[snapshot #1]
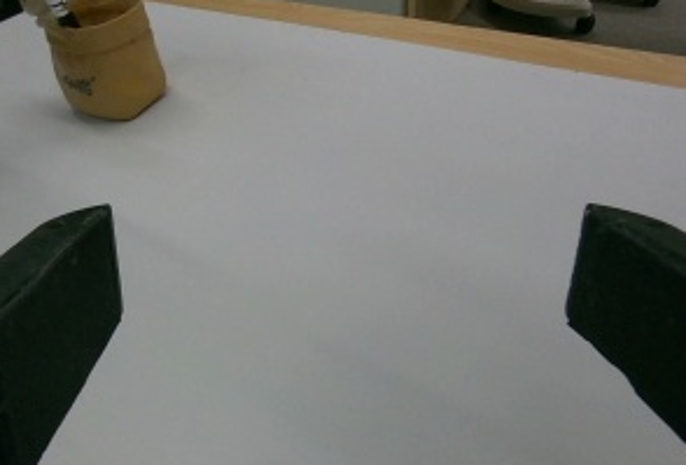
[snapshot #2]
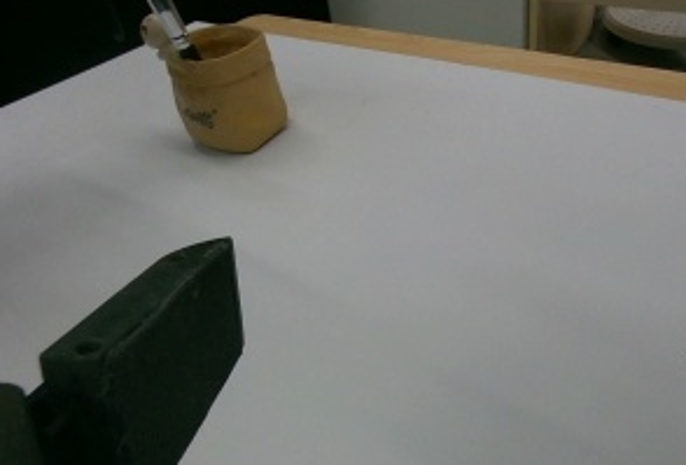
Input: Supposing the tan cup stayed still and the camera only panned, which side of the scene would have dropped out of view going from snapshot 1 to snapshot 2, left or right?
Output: Right
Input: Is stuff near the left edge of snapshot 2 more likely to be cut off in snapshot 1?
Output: Yes
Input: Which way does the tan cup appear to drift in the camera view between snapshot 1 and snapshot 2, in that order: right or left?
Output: Right
